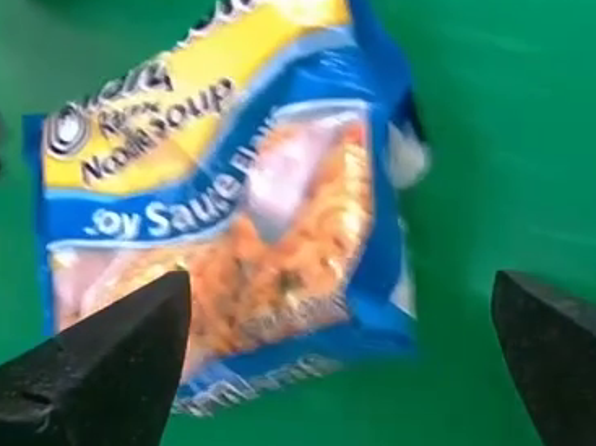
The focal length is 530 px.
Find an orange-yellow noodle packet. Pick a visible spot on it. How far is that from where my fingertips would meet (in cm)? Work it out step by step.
Where the fingertips would meet: at (354, 298), depth ≈ 10.9 cm
Orange-yellow noodle packet: at (226, 166), depth ≈ 13.6 cm
Ahead = object depth - fingertip depth = 13.6 - 10.9 = 2.7 cm
Right of the fingertips ≈ -3.0 cm
Down from the fingertips ≈ -2.9 cm
Total distance = sqrt(ahead^2 + right^2 + down^2) = sqrt(2.7^2 + (-3.0)^2 + (-2.9)^2) = 5.0 cm
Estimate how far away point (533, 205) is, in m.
0.122
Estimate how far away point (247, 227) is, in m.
0.127
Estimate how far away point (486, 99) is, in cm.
13.5
